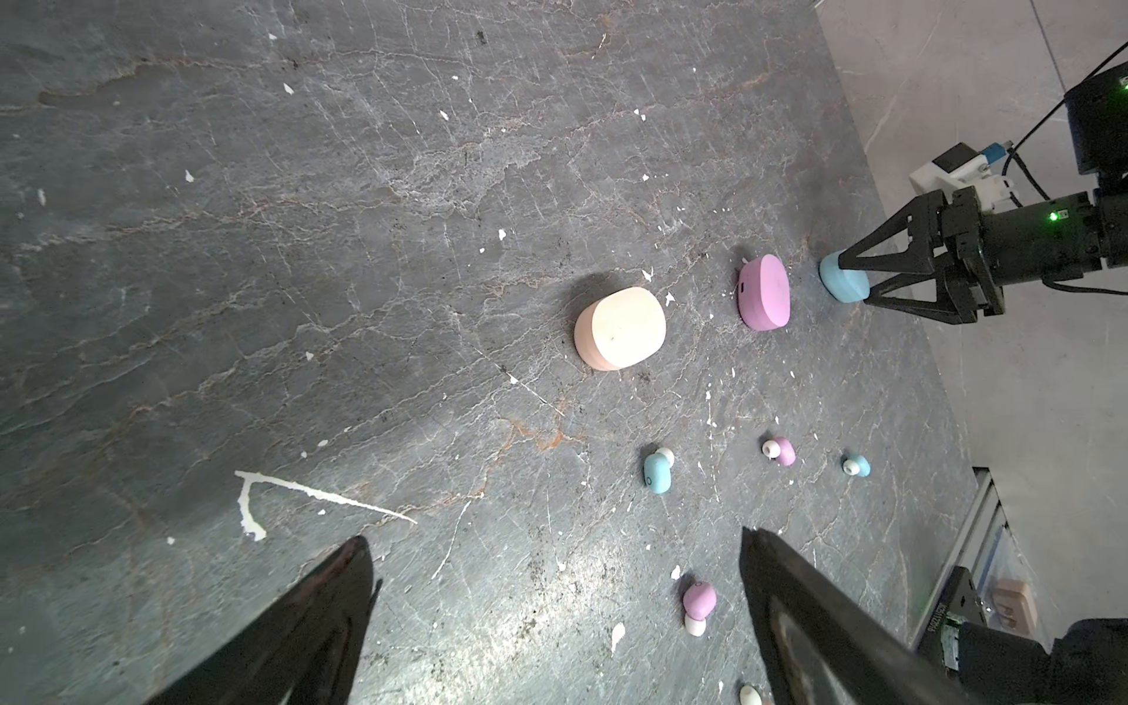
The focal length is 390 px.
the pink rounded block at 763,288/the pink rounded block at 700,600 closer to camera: the pink rounded block at 700,600
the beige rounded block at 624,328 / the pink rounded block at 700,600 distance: 16 cm
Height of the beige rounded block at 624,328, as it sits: 3 cm
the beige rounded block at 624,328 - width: 4 cm
